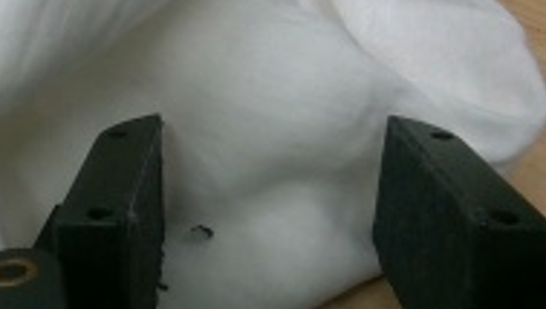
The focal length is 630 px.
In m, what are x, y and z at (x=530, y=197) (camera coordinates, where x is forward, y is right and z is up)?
(0.122, 0.047, -0.008)

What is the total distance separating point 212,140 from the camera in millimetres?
91

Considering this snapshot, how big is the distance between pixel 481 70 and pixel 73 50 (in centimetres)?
6.1

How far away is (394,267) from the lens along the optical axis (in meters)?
0.09

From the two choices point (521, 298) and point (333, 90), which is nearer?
point (521, 298)

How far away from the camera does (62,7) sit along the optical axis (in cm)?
7.4

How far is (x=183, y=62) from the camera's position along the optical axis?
0.09 metres

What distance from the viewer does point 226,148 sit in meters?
0.09

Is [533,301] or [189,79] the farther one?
[189,79]

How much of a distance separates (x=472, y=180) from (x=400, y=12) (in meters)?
0.04

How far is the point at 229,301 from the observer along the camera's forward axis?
0.09 meters

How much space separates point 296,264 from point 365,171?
18mm

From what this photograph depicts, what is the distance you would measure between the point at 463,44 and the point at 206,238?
0.05 meters

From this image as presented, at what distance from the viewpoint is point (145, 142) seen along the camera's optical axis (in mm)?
82

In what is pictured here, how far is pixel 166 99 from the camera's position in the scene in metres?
0.09

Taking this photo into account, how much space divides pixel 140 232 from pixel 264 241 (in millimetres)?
26

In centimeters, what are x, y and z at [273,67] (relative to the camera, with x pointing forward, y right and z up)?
(9.1, 0.0, 1.3)

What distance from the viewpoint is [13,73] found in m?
0.07

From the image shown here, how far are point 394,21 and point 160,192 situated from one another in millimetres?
47

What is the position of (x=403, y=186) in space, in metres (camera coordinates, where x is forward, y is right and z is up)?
(0.085, 0.017, -0.004)

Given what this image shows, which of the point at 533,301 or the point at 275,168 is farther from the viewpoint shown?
the point at 275,168
